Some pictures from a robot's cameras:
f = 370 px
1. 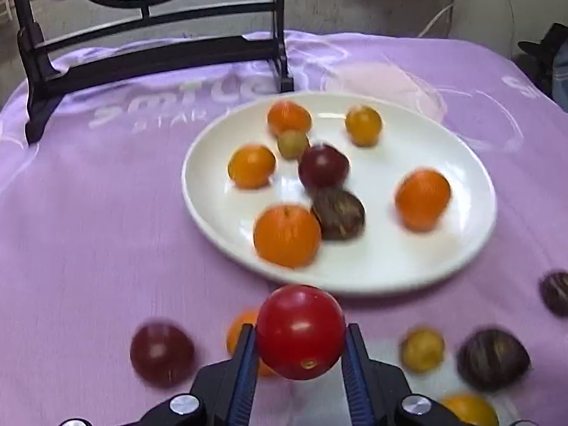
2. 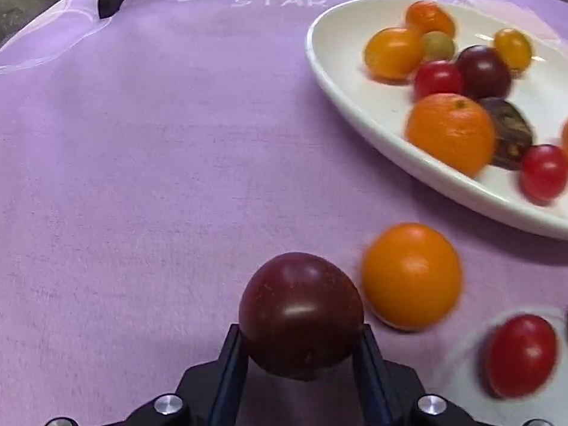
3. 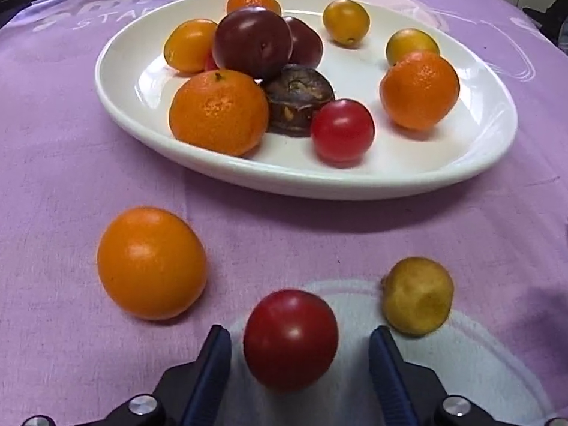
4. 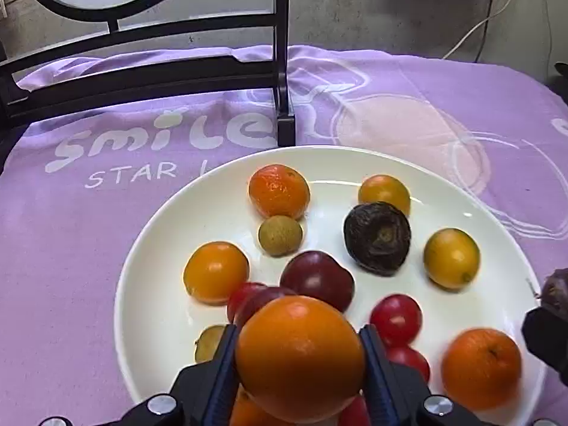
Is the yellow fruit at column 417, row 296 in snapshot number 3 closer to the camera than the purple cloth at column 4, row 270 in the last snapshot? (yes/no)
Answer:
Yes
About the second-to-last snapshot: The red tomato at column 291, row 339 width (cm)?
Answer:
Approximately 2.8cm
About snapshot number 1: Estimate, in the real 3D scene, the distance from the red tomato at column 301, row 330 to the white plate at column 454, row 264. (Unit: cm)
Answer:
Approximately 14.8cm
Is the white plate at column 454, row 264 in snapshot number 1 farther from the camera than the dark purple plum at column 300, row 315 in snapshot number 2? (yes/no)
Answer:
Yes
